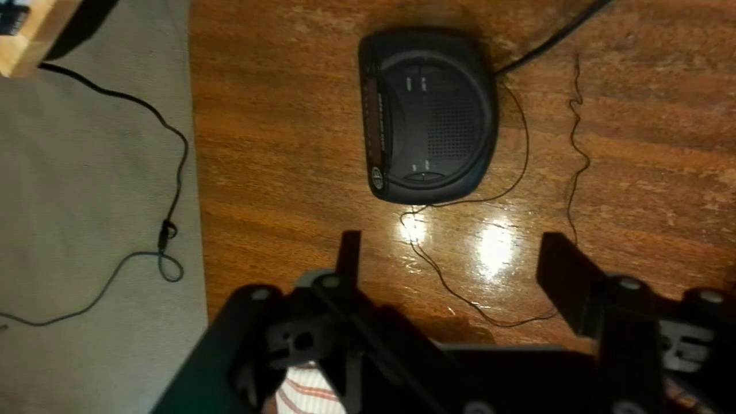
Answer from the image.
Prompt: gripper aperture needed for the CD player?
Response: It measures about 3.9 in.

